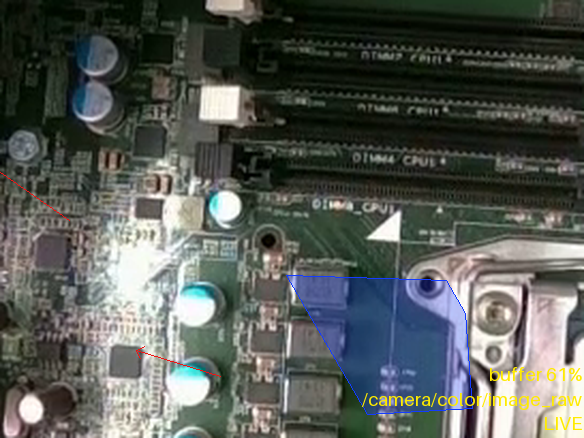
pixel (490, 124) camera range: 6.5 inches
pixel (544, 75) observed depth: 6.5 inches
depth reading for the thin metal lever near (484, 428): 6.2 inches
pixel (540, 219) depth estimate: 6.5 inches
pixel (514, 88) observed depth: 6.5 inches
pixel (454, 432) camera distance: 6.3 inches
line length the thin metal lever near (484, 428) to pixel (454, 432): 0.2 inches
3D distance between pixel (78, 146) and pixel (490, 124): 3.2 inches
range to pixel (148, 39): 6.8 inches
